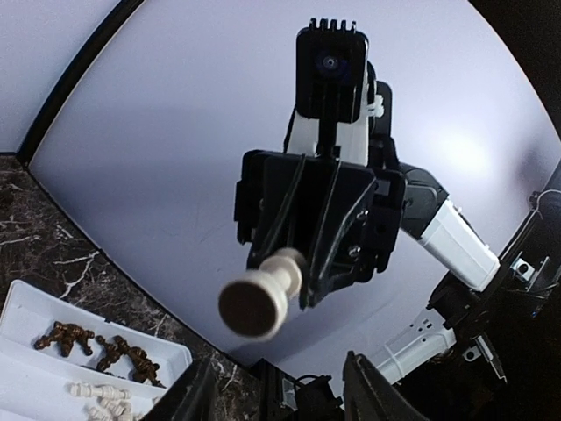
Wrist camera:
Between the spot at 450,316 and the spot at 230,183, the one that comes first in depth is the spot at 450,316.
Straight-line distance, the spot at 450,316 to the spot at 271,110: 46 cm.
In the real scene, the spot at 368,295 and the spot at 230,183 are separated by 36 cm, point to point.
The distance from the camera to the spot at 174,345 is 41 cm.
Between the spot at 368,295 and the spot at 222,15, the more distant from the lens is the spot at 368,295.
